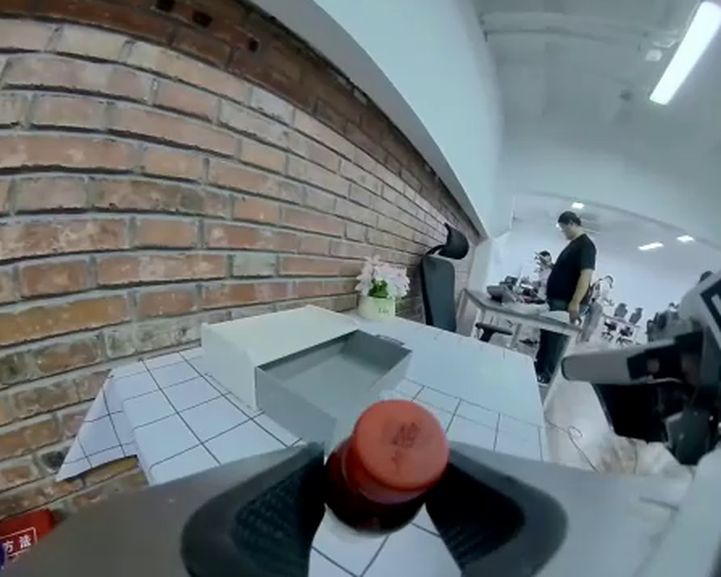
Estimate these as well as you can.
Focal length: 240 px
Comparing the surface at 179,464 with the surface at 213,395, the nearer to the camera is the surface at 179,464.
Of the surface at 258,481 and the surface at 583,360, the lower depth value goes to the surface at 258,481.
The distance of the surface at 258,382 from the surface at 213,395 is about 0.092 metres.
